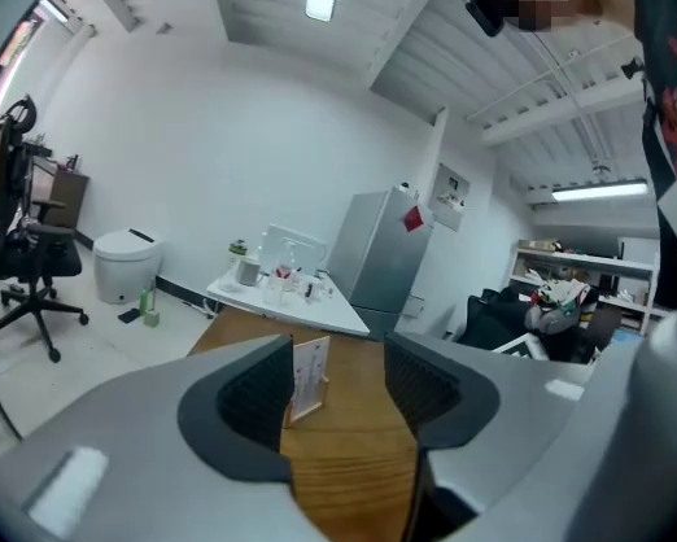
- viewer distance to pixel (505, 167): 2.2 meters
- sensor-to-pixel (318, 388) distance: 0.3 meters
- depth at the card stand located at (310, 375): 0.3 meters
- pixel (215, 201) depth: 1.5 meters
